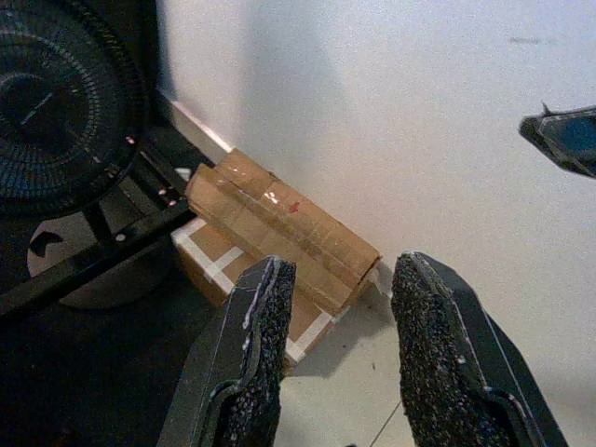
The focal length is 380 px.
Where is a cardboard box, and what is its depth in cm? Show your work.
Position in the image: (264, 214)
Edges: (258, 258), (304, 197)
Apparent span = sqrt((304 - 258)**2 + (258 - 197)**2) = 76 px
Physical span ~ 15.5 cm
Distance from the camera = focal length * physical span / apparent span = 380 * 15.5 / 76 = 77.5 cm
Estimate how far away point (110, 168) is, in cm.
62.1
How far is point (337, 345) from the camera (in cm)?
83.1
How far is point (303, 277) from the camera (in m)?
0.70
